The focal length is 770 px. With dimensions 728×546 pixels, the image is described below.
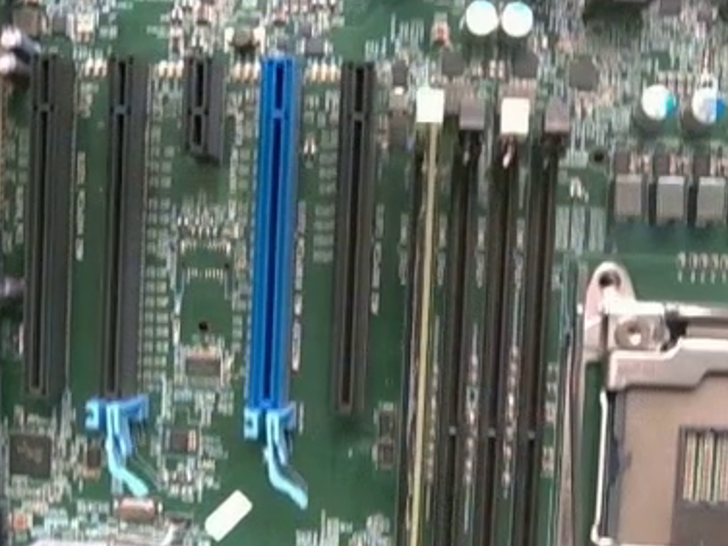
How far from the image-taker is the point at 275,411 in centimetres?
19.3

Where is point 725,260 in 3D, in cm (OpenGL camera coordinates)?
(9.4, 0.3, -19.8)

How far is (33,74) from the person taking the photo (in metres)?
0.201

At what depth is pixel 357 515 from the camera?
201 mm

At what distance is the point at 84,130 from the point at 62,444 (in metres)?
0.086

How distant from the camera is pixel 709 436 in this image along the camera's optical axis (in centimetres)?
19.4

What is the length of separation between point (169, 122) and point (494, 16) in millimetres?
89

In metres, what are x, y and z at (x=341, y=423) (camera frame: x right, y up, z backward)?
(-0.006, -0.040, -0.202)

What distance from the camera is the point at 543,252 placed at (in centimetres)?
19.9

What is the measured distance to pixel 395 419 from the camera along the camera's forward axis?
0.201 m

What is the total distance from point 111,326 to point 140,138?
5.0 cm

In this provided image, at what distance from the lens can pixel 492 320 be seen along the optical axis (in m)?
0.198

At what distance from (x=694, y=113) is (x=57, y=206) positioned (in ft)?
0.544

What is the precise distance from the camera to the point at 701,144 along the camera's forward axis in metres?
0.199

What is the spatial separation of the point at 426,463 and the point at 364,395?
0.079 feet

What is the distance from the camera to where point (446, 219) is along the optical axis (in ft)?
0.658

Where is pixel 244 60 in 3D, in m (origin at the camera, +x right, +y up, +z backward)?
(-0.032, 0.056, -0.206)

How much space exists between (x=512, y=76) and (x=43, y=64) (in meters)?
0.122
